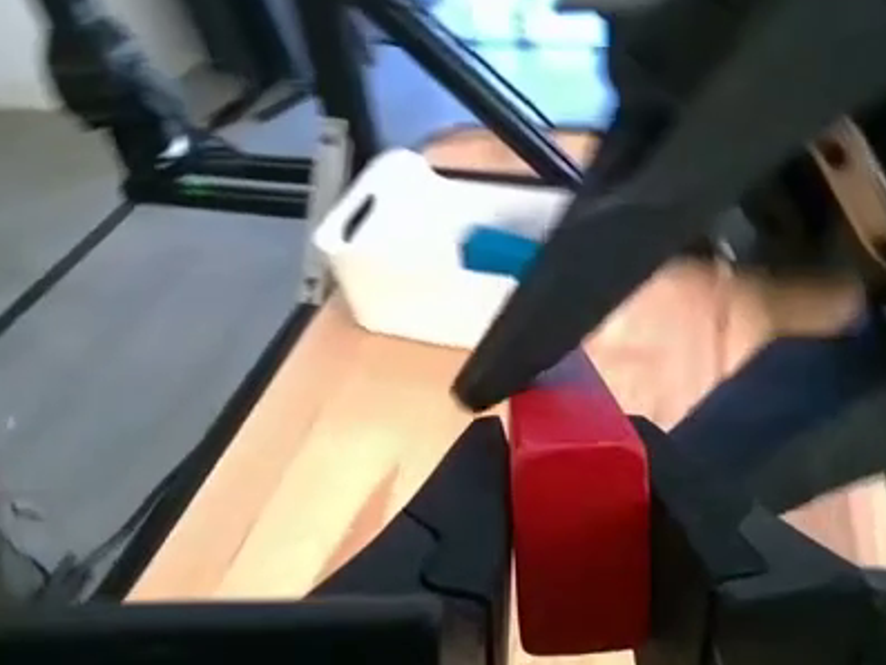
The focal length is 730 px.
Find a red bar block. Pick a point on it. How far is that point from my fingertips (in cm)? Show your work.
Where the fingertips would meet: pixel (555, 450), depth ≈ 10.9 cm
Red bar block: pixel (579, 454), depth ≈ 8.1 cm
Ahead = object depth - fingertip depth = 8.1 - 10.9 = -2.8 cm
Right of the fingertips ≈ 0.0 cm
Down from the fingertips ≈ -0.4 cm
Distance = √(ahead² + right² + down²) = √((-2.8)² + 0.0² + (-0.4)²) = 2.8 cm
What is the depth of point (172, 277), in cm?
206.0
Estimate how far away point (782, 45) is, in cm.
10.1
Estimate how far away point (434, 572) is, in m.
0.063
